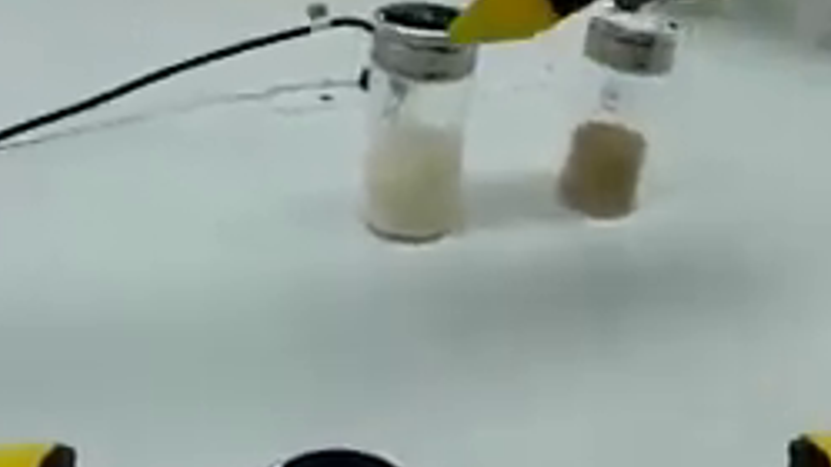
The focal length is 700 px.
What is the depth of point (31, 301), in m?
0.306
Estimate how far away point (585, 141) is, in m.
0.427
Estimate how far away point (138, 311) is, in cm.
31.6
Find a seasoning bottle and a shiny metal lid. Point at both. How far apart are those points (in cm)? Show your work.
Seasoning bottle: pixel (422, 68), depth ≈ 34.6 cm
Shiny metal lid: pixel (622, 41), depth ≈ 38.9 cm
Difference in the image plane ≈ 11.4 cm
Depth difference = 38.9 − 34.6 = 4.3 cm
Distance = √(difference in the image plane² + depth difference²) = √(11.4² + 4.3²) = 12.2 cm
